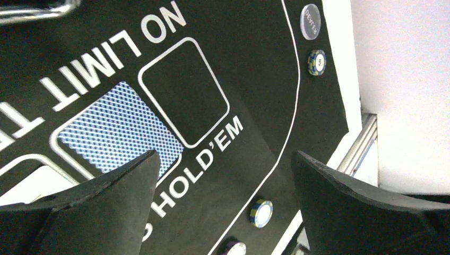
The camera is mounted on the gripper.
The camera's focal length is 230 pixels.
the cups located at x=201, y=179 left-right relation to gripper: not in frame
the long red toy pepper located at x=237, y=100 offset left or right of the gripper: not visible
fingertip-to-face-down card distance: 96 mm
